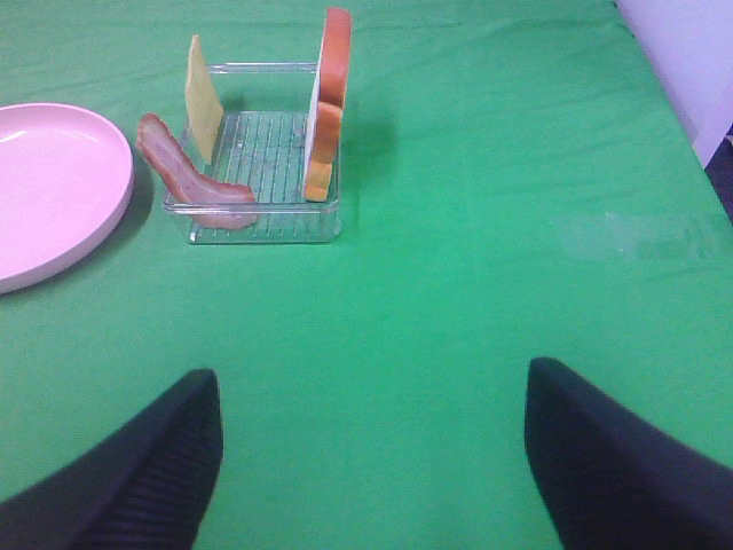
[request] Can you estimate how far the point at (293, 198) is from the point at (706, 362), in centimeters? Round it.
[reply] Around 34 cm, point to point.
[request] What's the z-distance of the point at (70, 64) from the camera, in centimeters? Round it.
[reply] 62 cm from the camera.
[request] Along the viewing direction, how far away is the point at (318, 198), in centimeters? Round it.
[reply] Roughly 48 cm.
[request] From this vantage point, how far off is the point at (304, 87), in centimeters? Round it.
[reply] 60 cm from the camera.
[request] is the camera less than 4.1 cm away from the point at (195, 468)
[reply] Nope
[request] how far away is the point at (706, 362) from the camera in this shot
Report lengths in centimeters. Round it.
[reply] It's roughly 40 cm from the lens.
